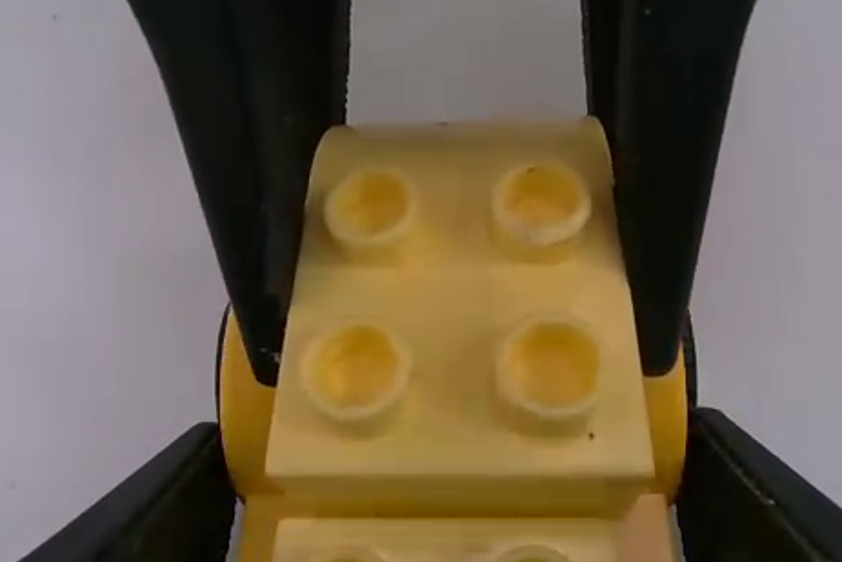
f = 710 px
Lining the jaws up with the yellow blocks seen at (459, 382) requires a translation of 1mm right and 28mm up.
